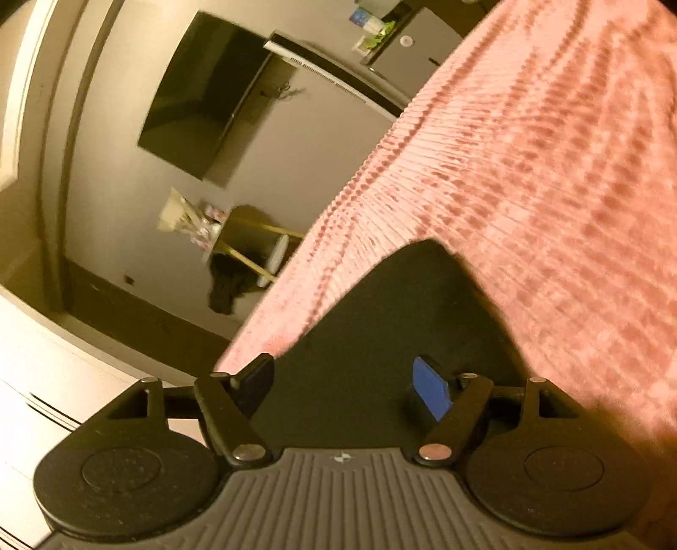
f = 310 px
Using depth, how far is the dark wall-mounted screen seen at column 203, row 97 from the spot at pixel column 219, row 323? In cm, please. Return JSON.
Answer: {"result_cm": 192.5}
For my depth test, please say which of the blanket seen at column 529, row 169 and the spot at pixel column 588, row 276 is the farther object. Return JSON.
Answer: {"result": "blanket seen at column 529, row 169"}
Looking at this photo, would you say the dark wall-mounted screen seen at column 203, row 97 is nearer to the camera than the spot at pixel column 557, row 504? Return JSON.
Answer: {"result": false}
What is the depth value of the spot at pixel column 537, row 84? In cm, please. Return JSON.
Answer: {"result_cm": 21.9}
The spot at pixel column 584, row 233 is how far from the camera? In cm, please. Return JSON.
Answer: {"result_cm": 14.9}
